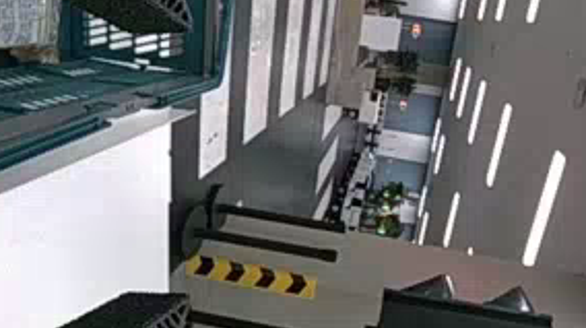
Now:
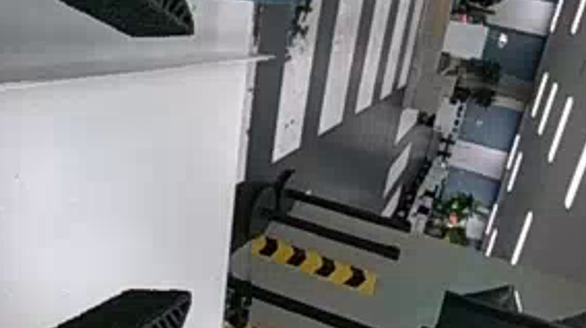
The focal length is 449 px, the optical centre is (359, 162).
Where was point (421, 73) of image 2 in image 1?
[341, 68]
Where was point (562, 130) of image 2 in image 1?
[478, 113]
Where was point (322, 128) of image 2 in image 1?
[247, 137]
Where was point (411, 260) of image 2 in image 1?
[349, 261]
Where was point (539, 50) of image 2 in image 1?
[451, 36]
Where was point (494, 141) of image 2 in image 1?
[417, 127]
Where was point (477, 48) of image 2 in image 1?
[393, 39]
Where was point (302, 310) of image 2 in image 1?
out of view
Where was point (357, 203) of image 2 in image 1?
[291, 205]
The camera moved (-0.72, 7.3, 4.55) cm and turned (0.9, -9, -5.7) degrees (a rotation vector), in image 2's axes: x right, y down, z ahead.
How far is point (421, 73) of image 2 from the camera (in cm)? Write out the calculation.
Match in image 1: (341, 68)
Lens distortion: small
Corrected for the turn = (341, 68) rotated by (-0.9, 9, 5.7) degrees = (421, 77)
Disparity in y = 77 - 73 = 4 px, too small to triangulate
Depth ≈ 698.8 cm
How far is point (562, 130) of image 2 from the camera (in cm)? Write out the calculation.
Match in image 1: (478, 113)
Lens distortion: small
Corrected for the turn = (478, 113) rotated by (-0.9, 9, 5.7) degrees = (561, 134)
Disparity in y = 134 - 130 = 4 px, too small to triangulate
Depth ≈ 817.1 cm
